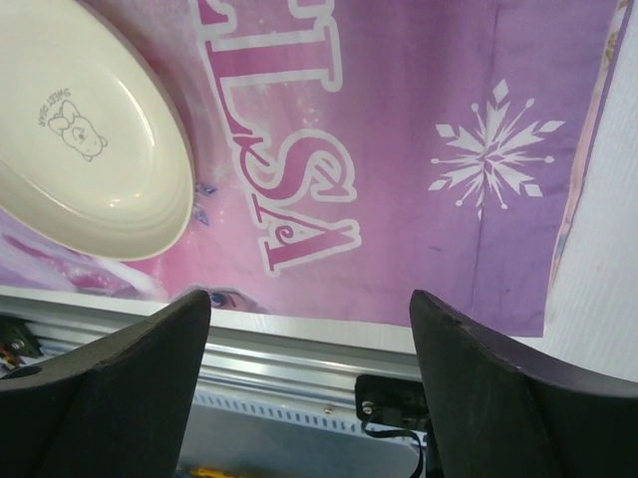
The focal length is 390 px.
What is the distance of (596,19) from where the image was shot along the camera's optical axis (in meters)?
0.165

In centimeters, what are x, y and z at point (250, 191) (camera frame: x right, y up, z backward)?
(-4.6, 3.5, -26.7)

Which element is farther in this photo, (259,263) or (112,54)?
(259,263)

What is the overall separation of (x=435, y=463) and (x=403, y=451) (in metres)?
0.140

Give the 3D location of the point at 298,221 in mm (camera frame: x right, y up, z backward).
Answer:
(-14, 14, -272)

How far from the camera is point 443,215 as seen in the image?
9.43 inches

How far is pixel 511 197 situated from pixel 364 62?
4.41 inches

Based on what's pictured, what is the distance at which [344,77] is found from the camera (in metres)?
0.201

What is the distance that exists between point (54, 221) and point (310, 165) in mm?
222

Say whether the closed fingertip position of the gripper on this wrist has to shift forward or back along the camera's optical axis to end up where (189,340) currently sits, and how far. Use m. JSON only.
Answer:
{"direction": "back", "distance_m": 0.024}

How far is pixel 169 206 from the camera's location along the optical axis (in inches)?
10.96

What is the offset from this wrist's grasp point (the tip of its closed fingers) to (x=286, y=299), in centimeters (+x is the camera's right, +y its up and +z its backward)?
(-2.3, -2.6, -17.1)

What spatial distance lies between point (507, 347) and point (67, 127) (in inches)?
11.60

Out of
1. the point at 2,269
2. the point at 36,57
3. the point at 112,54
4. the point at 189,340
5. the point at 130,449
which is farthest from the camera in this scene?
the point at 2,269

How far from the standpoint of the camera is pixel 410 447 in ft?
1.400

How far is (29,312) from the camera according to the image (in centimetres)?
45.1

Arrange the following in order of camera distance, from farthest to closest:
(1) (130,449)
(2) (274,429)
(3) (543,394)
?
(2) (274,429)
(1) (130,449)
(3) (543,394)

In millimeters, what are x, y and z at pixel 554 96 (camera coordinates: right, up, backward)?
(113, 70, -186)

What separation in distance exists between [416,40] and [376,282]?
6.41 inches

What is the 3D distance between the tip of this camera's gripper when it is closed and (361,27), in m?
0.130

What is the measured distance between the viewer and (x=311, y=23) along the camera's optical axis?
18.9cm

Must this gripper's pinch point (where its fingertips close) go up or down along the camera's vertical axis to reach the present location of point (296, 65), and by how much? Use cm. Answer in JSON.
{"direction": "up", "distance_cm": 11.3}

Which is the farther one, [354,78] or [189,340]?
[354,78]

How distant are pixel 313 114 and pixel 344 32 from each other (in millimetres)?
45

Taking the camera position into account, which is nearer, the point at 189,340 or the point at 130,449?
the point at 130,449

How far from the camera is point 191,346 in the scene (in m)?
0.128

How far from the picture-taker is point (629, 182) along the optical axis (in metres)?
0.205
